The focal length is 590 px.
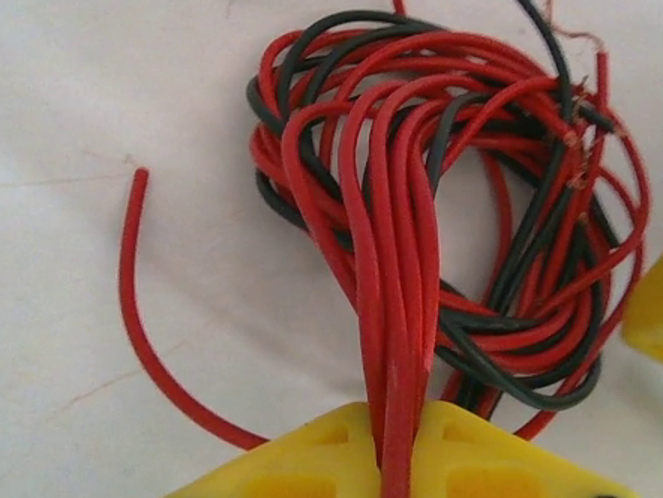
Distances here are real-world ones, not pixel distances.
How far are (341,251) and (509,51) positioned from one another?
0.080 m

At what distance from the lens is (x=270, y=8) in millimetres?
163

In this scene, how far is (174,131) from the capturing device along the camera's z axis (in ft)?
0.480

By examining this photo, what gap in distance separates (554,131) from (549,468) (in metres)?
0.101

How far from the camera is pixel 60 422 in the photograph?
0.407 feet

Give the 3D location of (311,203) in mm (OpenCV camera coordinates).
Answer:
(-4, -9, 116)

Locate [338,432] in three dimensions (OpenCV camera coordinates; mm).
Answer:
(1, 25, 83)

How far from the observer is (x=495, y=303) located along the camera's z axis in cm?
14.4

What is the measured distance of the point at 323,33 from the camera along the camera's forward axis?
157mm

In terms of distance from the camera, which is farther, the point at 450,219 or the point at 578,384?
the point at 450,219

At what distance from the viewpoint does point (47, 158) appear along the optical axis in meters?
0.137

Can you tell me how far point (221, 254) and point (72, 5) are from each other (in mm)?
72

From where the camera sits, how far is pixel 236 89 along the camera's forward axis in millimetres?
154

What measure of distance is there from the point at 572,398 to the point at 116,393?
0.333ft

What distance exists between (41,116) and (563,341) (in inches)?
5.23

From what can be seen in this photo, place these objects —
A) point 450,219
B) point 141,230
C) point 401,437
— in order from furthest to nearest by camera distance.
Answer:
point 450,219 > point 141,230 > point 401,437

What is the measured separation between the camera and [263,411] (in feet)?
0.442

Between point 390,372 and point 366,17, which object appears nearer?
point 390,372

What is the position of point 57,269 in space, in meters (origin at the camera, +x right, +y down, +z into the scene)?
(-0.058, 0.004, 0.131)

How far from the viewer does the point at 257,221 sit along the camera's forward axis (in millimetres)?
146

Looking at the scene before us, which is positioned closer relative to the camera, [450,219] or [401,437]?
[401,437]

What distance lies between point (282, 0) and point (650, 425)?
0.159m

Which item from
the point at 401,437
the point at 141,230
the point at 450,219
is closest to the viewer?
the point at 401,437
